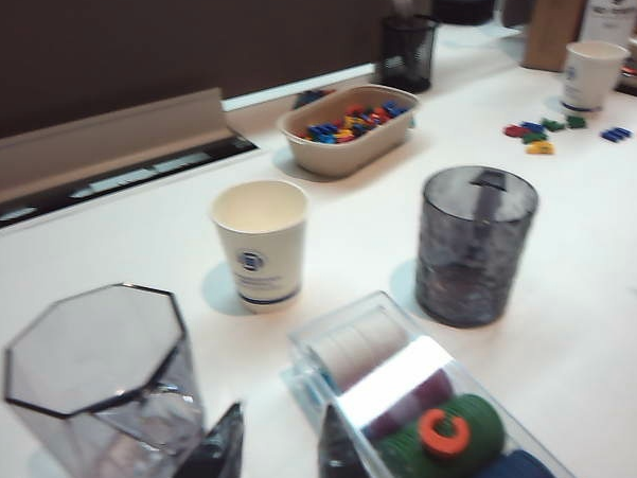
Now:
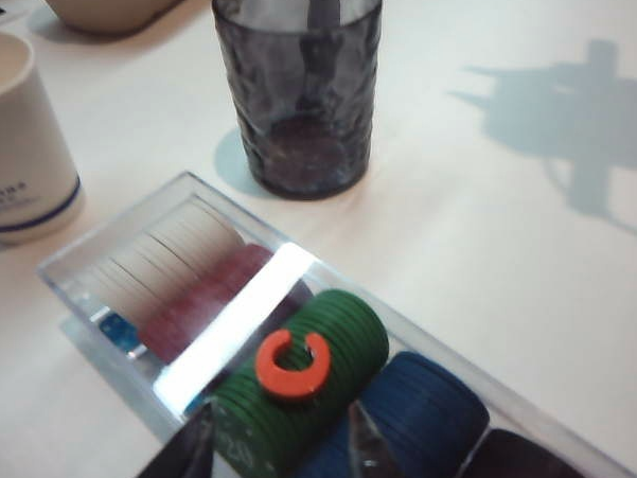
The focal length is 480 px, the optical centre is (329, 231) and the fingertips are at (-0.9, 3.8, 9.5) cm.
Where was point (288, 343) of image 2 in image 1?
[442, 418]
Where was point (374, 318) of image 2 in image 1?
[499, 421]
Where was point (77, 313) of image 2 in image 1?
[295, 367]
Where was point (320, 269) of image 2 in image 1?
[462, 379]
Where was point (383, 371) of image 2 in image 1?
[502, 457]
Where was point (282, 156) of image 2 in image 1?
[443, 291]
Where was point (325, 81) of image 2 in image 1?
[487, 248]
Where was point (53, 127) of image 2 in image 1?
[304, 245]
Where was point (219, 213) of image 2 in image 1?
[398, 323]
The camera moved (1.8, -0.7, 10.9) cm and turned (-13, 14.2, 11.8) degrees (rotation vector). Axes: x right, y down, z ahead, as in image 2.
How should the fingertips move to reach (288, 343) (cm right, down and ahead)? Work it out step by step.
Same point in image 1: (442, 418)
Lens distortion: small
Corrected for the turn = (442, 418) rotated by (13, -14.2, -11.8) degrees = (341, 285)
Disparity in y = 285 - 343 = -58 px
Pixels from centre = 285 - 231 = 54 px
Depth = (focal length * move down - pixels from centre * move ahead) / disparity = (480 * (-0.7) - 54 * 10.9) / (-58) = (-336 - 588.6) / (-58) = -924.6 / (-58) = 15.9 cm
Right of the camera = (x - centre x) * depth / focal length = (288 - 329) * 15.9 / 480 = -1.4 cm
Down from the camera = (y - centre y) * depth / focal length = (343 - 231) * 15.9 / 480 = 3.7 cm
Offset = (right, down, depth) - fingertips = (-1.4, 3.7, 15.9) - (-0.9, 3.8, 9.5) = (-0.5, -0.1, 6.4) cm
Between the fingers? no
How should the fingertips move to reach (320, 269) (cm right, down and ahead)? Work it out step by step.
Same point in image 1: (462, 379)
Lens distortion: small, but there's too little parallax to triangulate reliably
Estimated depth ~ 21.0 cm
Right of the camera = (x - centre x) * depth / focal length = (320 - 329) * 21.0 / 480 = -0.4 cm
Down from the camera = (y - centre y) * depth / focal length = (269 - 231) * 21.0 / 480 = 1.7 cm
Offset = (right, down, depth) - fingertips = (-0.4, 1.7, 21.0) - (-0.9, 3.8, 9.5) = (0.5, -2.1, 11.5) cm
Between the fingers? no
